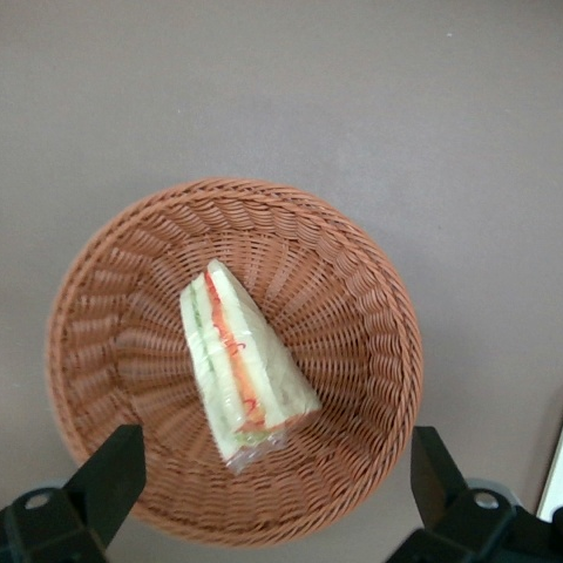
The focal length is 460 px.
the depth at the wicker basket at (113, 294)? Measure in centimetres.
38 cm
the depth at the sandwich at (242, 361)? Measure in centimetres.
30 cm
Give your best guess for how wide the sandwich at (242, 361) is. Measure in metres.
0.06 m
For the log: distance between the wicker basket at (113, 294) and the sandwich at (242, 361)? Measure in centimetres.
15 cm
